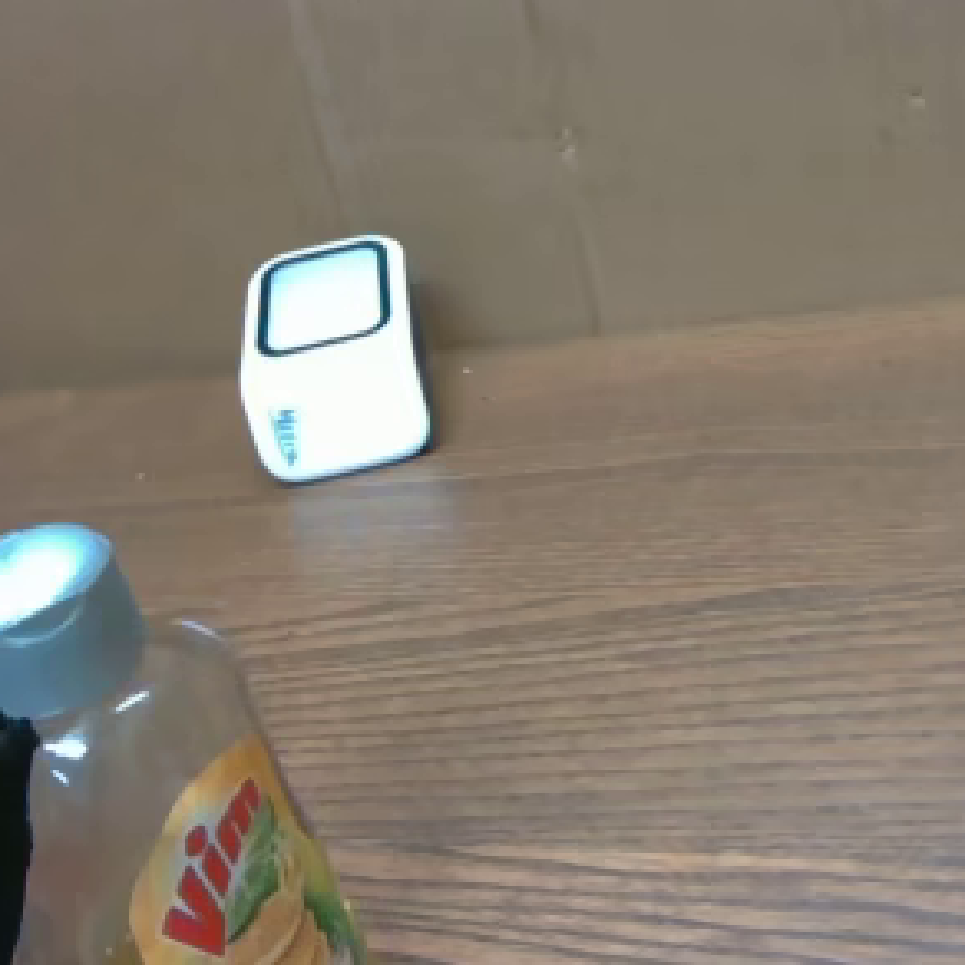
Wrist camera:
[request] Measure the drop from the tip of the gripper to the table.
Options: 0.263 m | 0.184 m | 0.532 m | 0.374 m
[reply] 0.184 m
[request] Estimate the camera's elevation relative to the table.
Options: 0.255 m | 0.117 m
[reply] 0.255 m
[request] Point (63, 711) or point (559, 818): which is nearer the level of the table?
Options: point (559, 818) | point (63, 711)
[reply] point (559, 818)
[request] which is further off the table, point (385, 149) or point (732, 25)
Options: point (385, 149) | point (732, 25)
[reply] point (732, 25)
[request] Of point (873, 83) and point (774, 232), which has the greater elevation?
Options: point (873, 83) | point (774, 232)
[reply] point (873, 83)
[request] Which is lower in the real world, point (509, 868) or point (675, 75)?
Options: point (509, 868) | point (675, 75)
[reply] point (509, 868)
